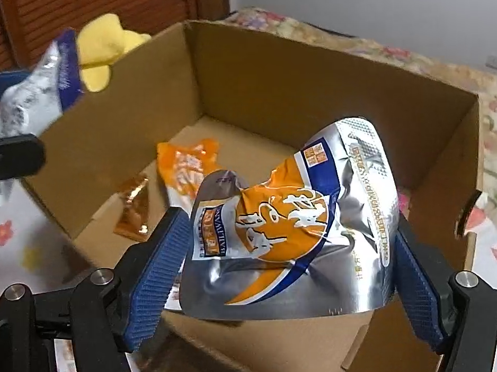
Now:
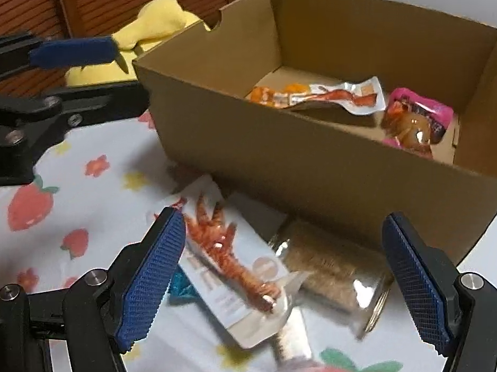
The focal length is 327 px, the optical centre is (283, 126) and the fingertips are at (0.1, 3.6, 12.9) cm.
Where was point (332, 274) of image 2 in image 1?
out of view
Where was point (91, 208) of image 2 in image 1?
out of view
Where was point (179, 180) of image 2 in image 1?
[72, 265]
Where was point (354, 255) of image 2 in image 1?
out of view
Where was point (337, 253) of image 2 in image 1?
out of view
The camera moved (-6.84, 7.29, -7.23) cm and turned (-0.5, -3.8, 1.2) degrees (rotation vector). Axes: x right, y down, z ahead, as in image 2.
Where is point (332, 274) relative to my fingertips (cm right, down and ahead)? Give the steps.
Match in image 1: out of view, so can't triangulate
Depth ≈ 21.5 cm
Right of the camera ≈ 3.5 cm
Down from the camera ≈ 10.6 cm
Offset = (right, down, depth) − fingertips = (3.5, 10.6, 21.5) − (0.1, 3.6, 12.9) = (3.4, 7.0, 8.6) cm
Between the fingers? no
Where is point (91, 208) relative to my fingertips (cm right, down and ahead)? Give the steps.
Match in image 1: out of view, so can't triangulate
Depth ≈ 28.9 cm
Right of the camera ≈ -19.9 cm
Down from the camera ≈ 8.5 cm
Offset = (right, down, depth) − fingertips = (-19.9, 8.5, 28.9) − (0.1, 3.6, 12.9) = (-20.0, 4.9, 16.0) cm
Between the fingers? no
